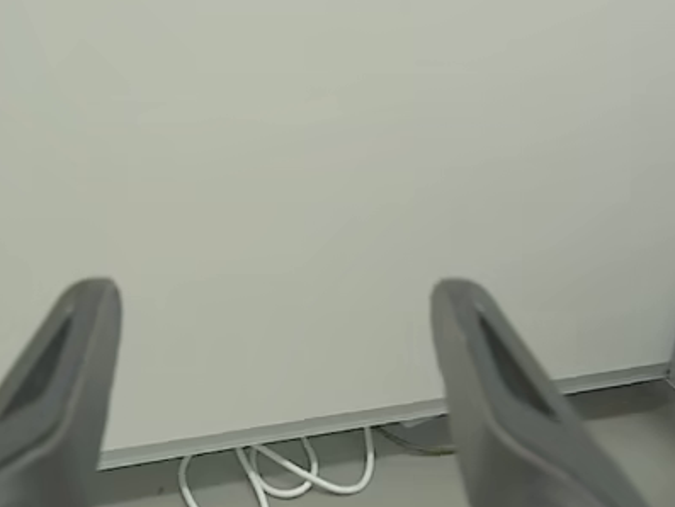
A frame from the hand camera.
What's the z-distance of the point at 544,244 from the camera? 78 cm.
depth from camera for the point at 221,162 65 cm.
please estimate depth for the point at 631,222 79 cm.
